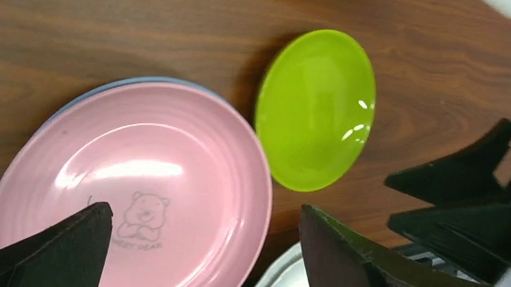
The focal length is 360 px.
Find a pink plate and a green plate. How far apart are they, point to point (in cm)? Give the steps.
Pink plate: pixel (164, 152), depth ~ 26.2 cm
Green plate: pixel (316, 97), depth ~ 34.8 cm
Offset in the image plane ~ 14.2 cm
Depth offset = 34.8 - 26.2 = 8.6 cm
Total distance = sqrt(offset in the image plane**2 + depth offset**2) = sqrt(14.2**2 + 8.6**2) = 16.6 cm
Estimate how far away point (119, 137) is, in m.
0.241
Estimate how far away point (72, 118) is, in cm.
20.6
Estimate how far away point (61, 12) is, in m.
0.233
